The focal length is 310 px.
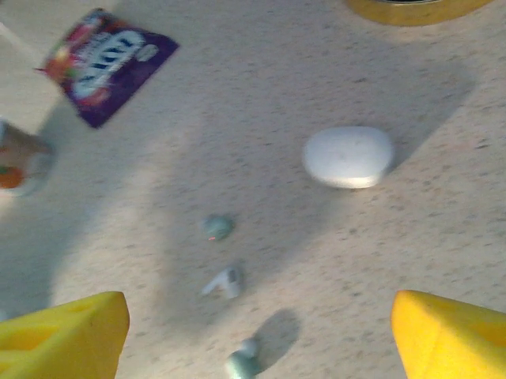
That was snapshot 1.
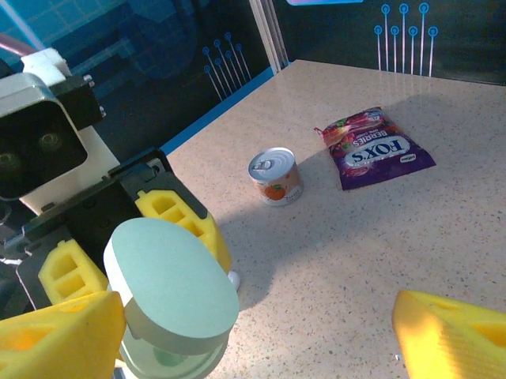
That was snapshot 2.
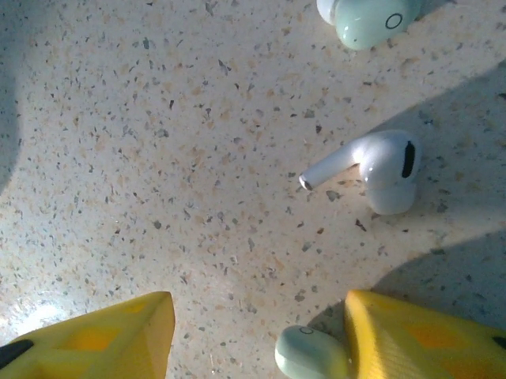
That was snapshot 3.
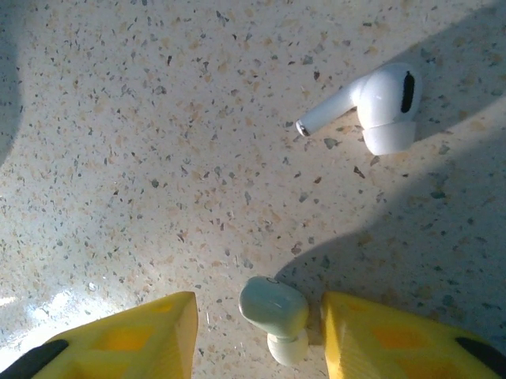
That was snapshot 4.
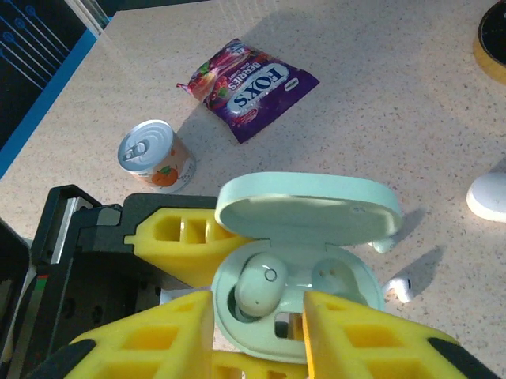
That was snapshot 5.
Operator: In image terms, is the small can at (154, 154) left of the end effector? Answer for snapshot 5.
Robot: Yes
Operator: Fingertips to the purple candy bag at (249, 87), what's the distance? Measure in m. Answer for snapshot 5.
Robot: 0.352 metres, roughly.
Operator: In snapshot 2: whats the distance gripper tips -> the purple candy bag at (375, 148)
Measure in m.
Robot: Distance is 0.427 metres.
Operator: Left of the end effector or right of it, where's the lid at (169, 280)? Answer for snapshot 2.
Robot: The lid at (169, 280)? left.
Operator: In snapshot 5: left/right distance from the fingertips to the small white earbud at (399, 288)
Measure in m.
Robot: Roughly 0.123 metres right.
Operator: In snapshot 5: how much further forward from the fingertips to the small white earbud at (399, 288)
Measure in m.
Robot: The small white earbud at (399, 288) is 0.132 metres ahead.
